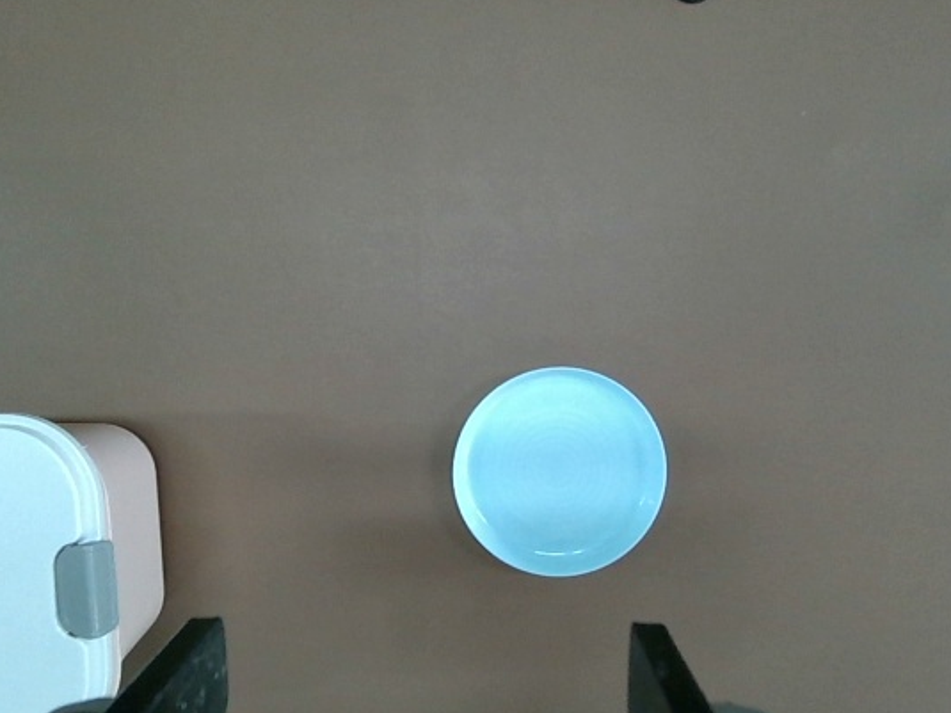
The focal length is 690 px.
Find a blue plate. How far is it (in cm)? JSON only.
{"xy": [559, 475], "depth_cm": 61.0}
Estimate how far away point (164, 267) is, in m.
0.609
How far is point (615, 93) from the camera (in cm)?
59.7
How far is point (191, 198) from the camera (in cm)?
60.5
